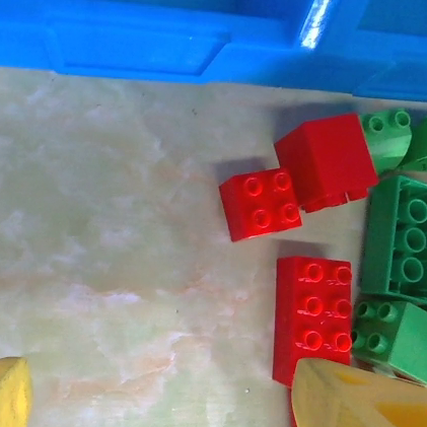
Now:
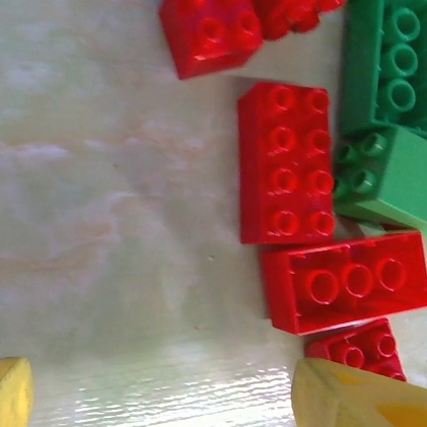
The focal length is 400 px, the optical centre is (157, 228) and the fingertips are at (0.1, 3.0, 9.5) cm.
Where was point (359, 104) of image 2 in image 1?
[377, 273]
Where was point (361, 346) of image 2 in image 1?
out of view
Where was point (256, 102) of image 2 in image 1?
[292, 270]
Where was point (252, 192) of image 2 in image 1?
[284, 338]
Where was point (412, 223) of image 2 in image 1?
[417, 381]
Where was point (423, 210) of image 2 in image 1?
[426, 374]
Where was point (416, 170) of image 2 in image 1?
[421, 340]
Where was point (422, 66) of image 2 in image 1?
out of view
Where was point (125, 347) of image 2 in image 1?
out of view
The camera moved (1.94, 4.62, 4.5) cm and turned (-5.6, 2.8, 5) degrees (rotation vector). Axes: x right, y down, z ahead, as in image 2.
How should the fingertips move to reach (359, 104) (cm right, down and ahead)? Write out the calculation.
Same point in image 1: (377, 273)
Lens distortion: small
Corrected for the turn = (377, 273) rotated by (5.6, -2.8, -5) degrees = (353, 215)
Parallax in y = 215 - 104 = 111 px
Pixels from centre = 215 - 228 = -13 px
Depth = (focal length · move down - pixels from centre · move ahead) / parallax = (400 · 4.62 - (-13) · 4.5) / 111 = (1848 - (-58.5)) / 111 = 1906.5 / 111 = 17.2 cm
Right of the camera = (x - centre x) · depth / focal length = (359 - 157) · 17.2 / 400 = 8.7 cm
Down from the camera = (y - centre y) · depth / focal length = (104 - 228) · 17.2 / 400 = -5.3 cm
Offset = (right, down, depth) - fingertips = (8.7, -5.3, 17.2) - (0.1, 3.0, 9.5) = (8.6, -8.3, 7.7) cm
Between the fingers? no
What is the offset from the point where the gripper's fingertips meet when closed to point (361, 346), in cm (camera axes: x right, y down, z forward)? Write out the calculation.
Same point in image 1: out of view, so can't triangulate
Estimated depth ≈ 15.9 cm
Right of the camera = (x - centre x) · depth / focal length = (361 - 157) · 15.9 / 400 = 8.1 cm
Down from the camera = (y - centre y) · depth / focal length = (346 - 228) · 15.9 / 400 = 4.7 cm
Offset = (right, down, depth) - fingertips = (8.1, 4.7, 15.9) - (0.1, 3.0, 9.5) = (8.0, 1.7, 6.4) cm
Between the fingers? no
